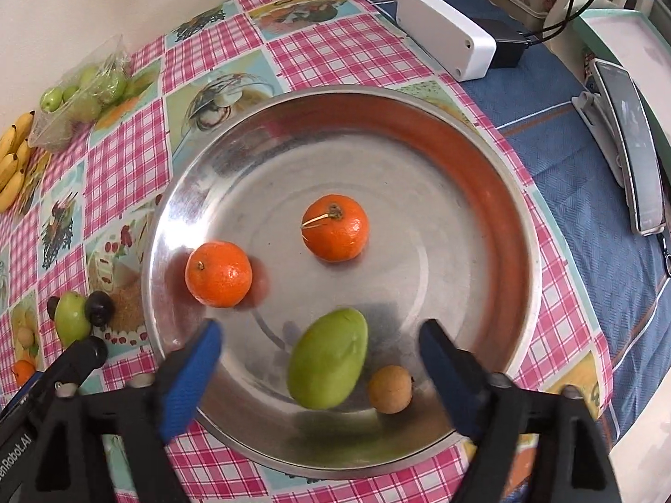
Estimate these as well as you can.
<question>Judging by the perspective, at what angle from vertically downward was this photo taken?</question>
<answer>15 deg.</answer>
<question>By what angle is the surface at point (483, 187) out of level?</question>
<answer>61 deg.</answer>
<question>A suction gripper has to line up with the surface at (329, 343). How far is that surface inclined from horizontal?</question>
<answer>10 deg.</answer>
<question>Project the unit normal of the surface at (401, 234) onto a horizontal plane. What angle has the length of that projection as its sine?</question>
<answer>2 deg.</answer>
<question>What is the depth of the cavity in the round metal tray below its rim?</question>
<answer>3.2 cm.</answer>
